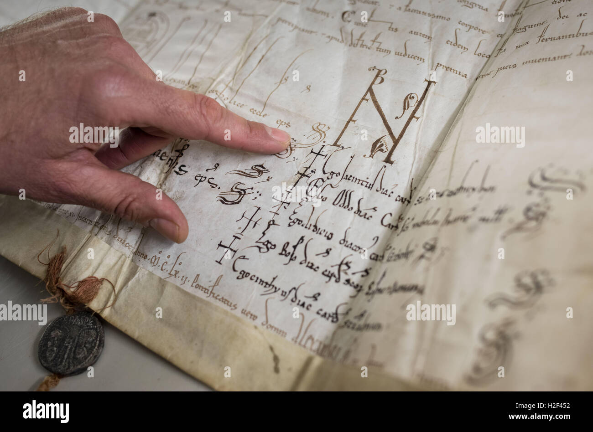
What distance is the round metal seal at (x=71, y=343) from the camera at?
~25.6 cm
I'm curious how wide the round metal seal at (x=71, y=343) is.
~3.6 cm
